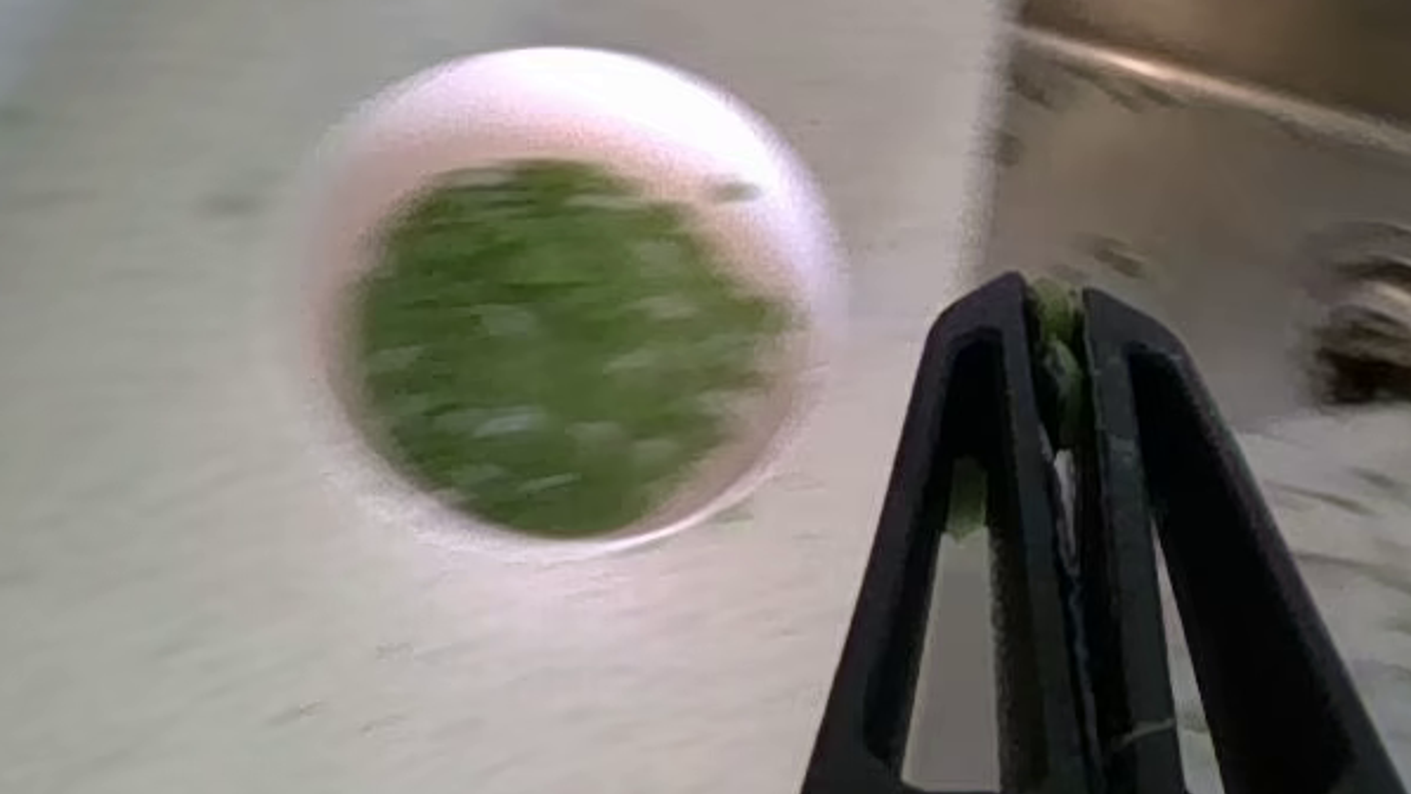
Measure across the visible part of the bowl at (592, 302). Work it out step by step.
Actual size ≈ 13.2 cm
Opposite edges: (301, 302), (842, 302)
Size in pixels = 842 − 301 = 541 px
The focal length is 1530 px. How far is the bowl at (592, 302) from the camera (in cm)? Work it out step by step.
Depth = focal length × actual size / size in pixels = 1530 × 13.2 / 541 = 37.3 cm
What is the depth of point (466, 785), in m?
0.366
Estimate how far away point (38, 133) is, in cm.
39.6
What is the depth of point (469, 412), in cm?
38.0
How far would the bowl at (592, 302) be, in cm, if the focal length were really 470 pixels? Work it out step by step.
Depth = focal length × actual size / size in pixels = 470 × 13.2 / 541 = 11.5 cm
